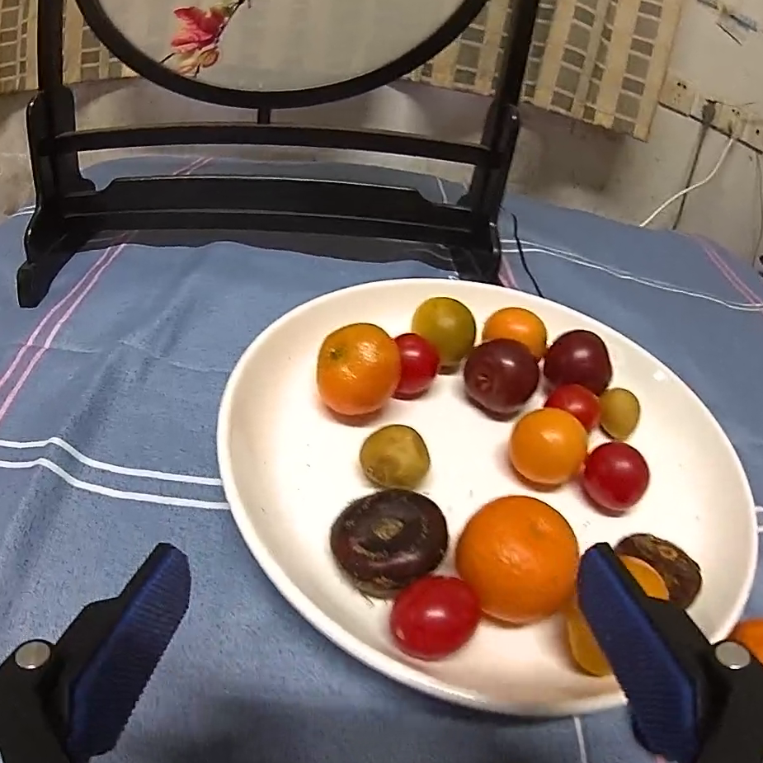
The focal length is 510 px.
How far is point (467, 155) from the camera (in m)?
0.33
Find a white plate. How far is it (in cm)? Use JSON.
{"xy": [290, 470], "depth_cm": 21.3}
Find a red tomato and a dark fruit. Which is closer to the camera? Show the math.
Red tomato: at (437, 612), depth: about 14.5 cm
Dark fruit: at (387, 538), depth: about 17.2 cm
Compare the depths: 14.5 < 17.2
Closer: red tomato
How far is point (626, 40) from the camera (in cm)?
67.6
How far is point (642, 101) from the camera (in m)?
0.73
